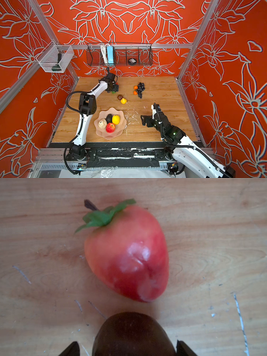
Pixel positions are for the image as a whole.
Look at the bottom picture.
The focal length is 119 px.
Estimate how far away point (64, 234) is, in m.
0.122
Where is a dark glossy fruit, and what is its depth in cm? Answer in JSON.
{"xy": [134, 351], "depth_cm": 6.8}
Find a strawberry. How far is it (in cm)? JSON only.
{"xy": [127, 255], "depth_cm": 7.3}
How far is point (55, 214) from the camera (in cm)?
12.2
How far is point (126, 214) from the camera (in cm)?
7.4
